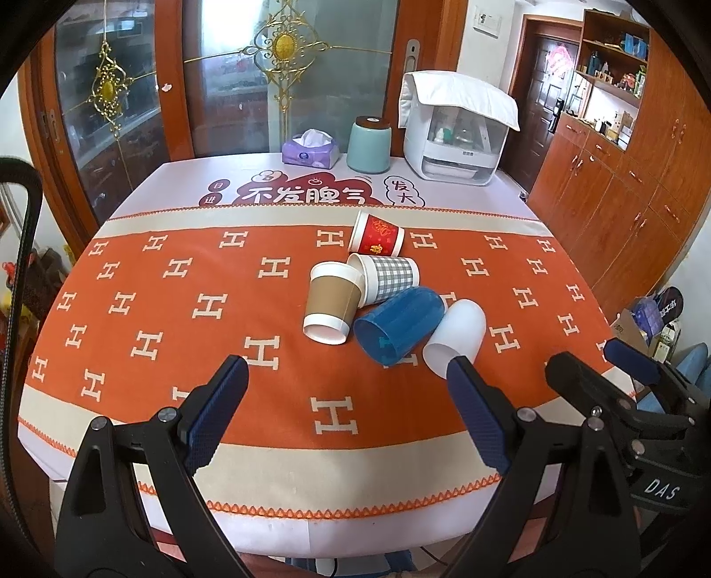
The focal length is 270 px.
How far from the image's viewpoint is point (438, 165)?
655mm

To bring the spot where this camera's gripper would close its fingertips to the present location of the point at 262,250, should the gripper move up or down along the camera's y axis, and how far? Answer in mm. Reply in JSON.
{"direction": "up", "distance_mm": 84}

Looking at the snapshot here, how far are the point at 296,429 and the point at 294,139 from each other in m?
0.687

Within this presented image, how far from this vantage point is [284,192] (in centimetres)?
58.3

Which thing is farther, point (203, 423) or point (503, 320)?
point (503, 320)

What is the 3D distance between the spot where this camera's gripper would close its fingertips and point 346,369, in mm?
203

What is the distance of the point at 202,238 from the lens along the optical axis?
1.496ft

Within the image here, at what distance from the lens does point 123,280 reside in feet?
1.214

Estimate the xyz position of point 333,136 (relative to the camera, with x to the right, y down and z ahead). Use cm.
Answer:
(-5.0, -45.3, 77.9)

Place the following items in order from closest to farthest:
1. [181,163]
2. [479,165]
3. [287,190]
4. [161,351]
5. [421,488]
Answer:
1. [421,488]
2. [161,351]
3. [287,190]
4. [479,165]
5. [181,163]

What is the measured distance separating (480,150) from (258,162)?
61.3cm

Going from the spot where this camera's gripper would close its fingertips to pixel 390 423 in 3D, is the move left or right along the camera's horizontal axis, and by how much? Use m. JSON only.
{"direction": "right", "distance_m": 0.047}

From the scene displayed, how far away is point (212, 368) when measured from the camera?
0.299m

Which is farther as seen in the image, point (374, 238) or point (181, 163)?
point (181, 163)

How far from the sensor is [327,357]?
1.079ft

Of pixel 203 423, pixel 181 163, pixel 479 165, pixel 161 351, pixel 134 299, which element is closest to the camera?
pixel 203 423

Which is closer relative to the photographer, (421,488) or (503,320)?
(421,488)

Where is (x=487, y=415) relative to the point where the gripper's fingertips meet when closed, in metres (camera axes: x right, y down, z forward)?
(0.047, 0.011, -0.055)

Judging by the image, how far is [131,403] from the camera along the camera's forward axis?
0.242 m

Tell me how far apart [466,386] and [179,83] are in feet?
3.044

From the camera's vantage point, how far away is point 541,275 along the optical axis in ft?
1.545

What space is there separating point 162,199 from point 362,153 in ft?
1.708

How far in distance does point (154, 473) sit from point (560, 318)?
573mm

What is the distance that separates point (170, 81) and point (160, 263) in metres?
0.594

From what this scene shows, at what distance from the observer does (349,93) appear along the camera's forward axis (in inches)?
26.45

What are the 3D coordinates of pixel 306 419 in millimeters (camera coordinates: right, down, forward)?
(-47, 155, 273)

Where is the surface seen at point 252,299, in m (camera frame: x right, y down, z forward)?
(-0.139, 0.029, 0.376)
